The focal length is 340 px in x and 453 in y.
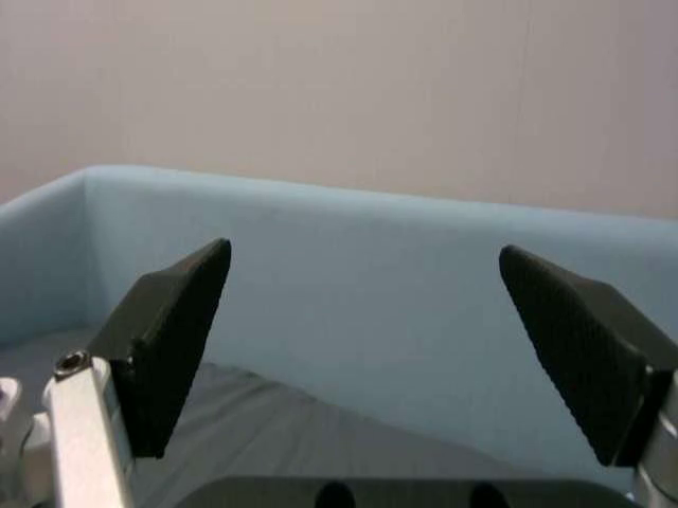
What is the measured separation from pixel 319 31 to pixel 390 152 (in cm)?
19.1

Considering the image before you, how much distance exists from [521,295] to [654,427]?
4.4 cm

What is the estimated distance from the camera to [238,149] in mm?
633

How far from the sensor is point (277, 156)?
609 millimetres

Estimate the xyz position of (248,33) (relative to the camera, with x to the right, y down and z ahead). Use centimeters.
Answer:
(-15.3, -29.4, 60.2)

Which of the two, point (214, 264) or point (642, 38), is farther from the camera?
point (642, 38)

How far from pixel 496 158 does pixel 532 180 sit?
2.13 inches

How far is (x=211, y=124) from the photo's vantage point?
2.117 ft

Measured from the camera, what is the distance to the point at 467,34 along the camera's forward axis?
0.49 meters

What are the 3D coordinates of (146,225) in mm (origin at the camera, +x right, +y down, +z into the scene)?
(-318, -39, 579)

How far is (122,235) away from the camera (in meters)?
0.60

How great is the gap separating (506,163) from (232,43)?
48.5cm

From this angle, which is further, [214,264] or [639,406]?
[214,264]

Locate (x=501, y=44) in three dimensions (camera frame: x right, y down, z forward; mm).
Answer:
(233, -223, 478)

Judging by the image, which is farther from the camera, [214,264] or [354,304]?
[354,304]

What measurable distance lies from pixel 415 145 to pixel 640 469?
1.593ft

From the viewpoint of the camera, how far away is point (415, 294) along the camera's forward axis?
43.2cm

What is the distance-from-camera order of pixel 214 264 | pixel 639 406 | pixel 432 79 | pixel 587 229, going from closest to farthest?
pixel 639 406, pixel 214 264, pixel 587 229, pixel 432 79

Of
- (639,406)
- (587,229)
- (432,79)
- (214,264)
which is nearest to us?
(639,406)

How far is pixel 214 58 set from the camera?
0.63 meters

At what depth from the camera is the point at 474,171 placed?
1.669 feet

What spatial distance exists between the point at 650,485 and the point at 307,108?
56.5cm

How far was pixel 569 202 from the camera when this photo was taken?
1.556ft
